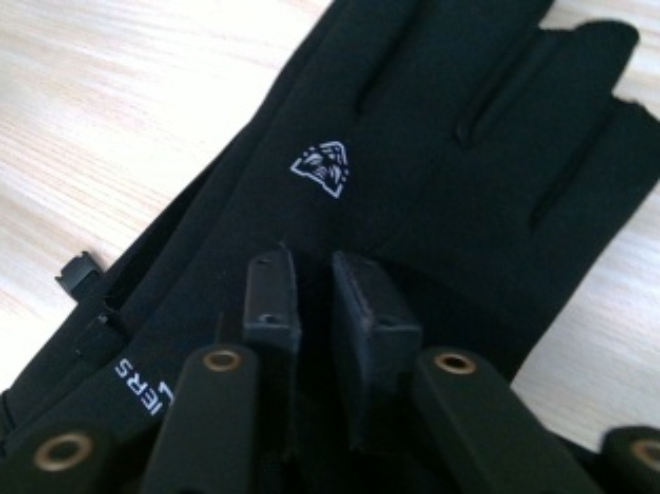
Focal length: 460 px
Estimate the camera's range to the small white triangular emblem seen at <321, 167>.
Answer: About 10.9 centimeters.
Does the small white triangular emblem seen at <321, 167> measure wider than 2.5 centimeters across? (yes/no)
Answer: no
